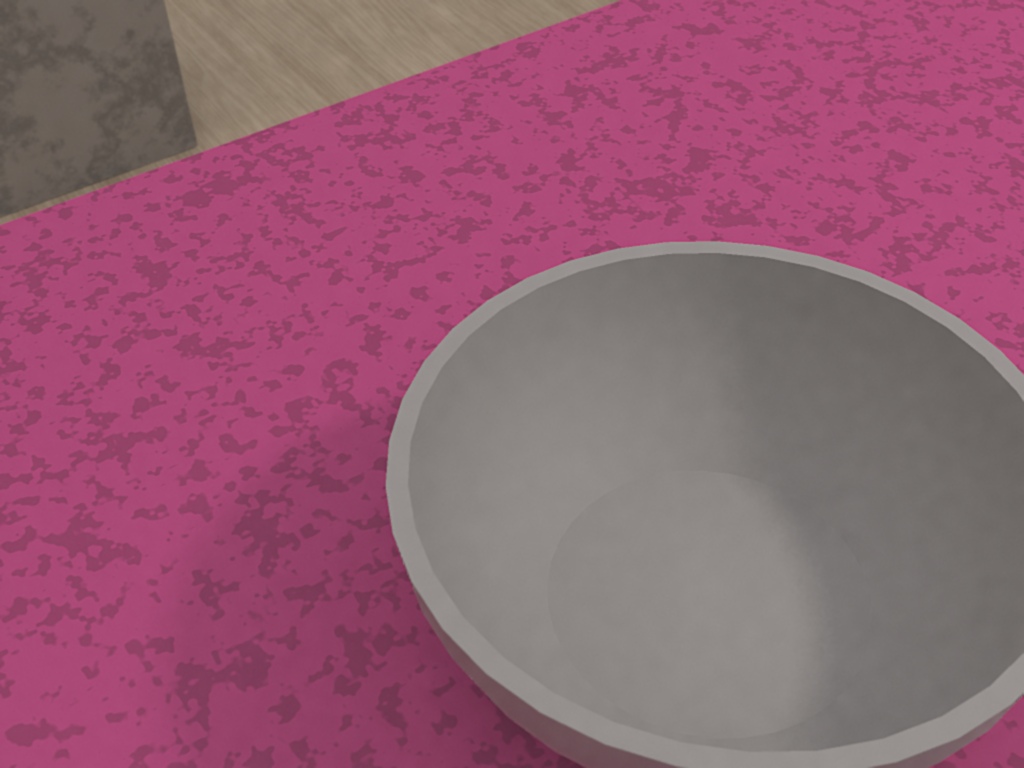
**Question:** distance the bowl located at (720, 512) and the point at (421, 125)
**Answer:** Roughly 0.133 metres in a straight line.

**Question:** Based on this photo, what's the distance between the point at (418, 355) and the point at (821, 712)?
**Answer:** About 0.101 metres, straight-line.

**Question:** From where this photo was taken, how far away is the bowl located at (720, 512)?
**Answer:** About 0.204 metres.

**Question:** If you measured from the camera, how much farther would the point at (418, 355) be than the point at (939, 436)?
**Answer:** It's 0.044 metres deeper.

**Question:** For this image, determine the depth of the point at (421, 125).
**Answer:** Maybe 0.293 metres.

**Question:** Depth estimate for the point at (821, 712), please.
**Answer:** I'd say 0.178 metres.

